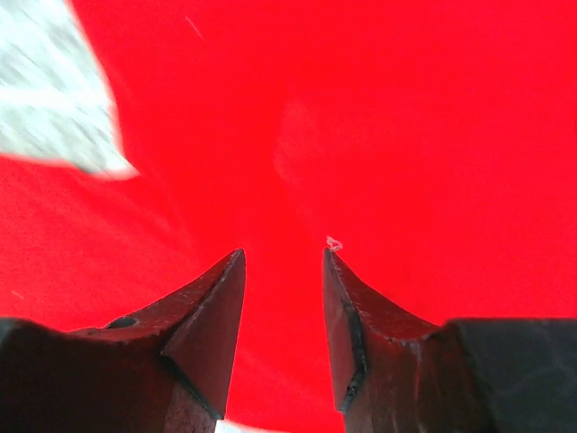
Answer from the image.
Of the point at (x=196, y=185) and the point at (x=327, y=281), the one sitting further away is the point at (x=196, y=185).
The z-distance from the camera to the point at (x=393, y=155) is one hundred ninety-nine millimetres.
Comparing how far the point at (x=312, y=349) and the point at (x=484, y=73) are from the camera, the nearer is the point at (x=484, y=73).
